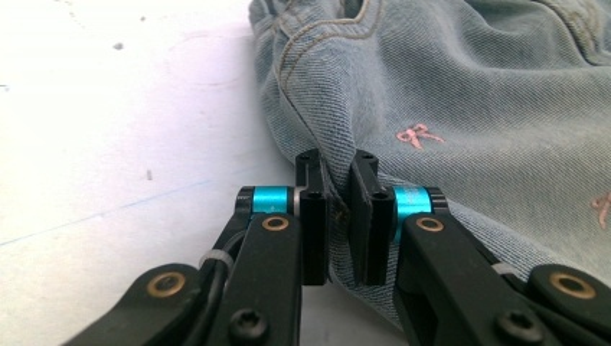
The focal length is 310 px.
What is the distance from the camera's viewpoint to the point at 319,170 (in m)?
0.093

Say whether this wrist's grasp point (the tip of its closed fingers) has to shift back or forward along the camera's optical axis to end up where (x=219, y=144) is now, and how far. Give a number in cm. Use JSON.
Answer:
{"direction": "forward", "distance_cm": 3.7}

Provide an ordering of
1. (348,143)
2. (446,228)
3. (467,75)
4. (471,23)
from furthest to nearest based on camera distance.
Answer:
(471,23)
(467,75)
(348,143)
(446,228)

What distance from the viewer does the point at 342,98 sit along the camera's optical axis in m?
0.102

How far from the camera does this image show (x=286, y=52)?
0.113 meters

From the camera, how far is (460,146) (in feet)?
0.434

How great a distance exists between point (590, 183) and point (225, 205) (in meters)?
0.151

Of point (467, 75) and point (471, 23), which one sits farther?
point (471, 23)

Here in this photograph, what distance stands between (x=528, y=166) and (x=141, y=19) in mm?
236

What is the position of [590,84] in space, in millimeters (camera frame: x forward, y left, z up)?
(160, -147, 46)

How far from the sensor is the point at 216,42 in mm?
200

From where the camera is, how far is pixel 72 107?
154mm

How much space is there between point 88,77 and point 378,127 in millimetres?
155

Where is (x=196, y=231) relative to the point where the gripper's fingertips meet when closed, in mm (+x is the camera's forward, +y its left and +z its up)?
(9, 52, -16)

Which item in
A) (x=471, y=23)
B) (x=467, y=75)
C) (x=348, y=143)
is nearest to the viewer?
(x=348, y=143)

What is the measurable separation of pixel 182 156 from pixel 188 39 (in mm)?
96

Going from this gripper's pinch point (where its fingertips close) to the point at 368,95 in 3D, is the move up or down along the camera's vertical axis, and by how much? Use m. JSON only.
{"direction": "up", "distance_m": 0.039}

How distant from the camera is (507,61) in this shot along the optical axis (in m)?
0.174

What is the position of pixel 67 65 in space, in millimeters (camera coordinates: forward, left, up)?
(171, 132, 59)

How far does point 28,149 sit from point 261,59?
115mm

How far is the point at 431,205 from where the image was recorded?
0.083 metres

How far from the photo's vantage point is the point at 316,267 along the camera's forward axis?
0.273 feet

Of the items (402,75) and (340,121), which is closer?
(340,121)

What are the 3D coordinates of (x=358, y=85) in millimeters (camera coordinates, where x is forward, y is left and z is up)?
(120, -20, 33)

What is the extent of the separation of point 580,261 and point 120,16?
0.280m

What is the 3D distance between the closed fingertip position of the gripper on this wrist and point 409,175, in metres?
0.033
